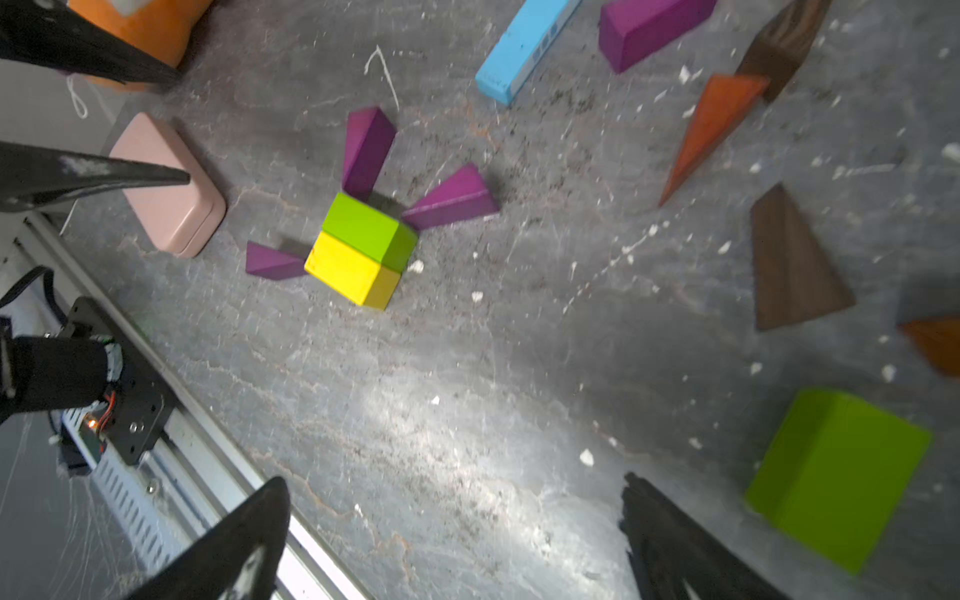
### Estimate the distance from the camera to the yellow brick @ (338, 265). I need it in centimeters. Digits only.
23.4

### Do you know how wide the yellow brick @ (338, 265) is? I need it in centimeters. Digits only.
3.0

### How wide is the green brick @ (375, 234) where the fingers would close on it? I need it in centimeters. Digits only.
2.9

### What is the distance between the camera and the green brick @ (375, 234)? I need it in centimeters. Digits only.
22.9

